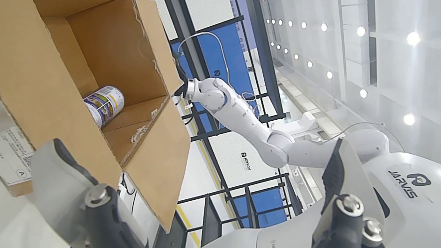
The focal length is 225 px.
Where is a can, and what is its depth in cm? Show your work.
Position in the image: (103, 105)
Edge pixels: (98, 89), (114, 117)
Span in pixels = sqrt((114 - 98)**2 + (117 - 89)**2) = 32 px
Actual span ~ 6.1 cm
Distance = focal length * actual span / span in pixels = 225 * 6.1 / 32 = 42.9 cm
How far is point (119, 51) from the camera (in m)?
0.487
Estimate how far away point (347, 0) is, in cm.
470.0
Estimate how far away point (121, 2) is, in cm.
44.8
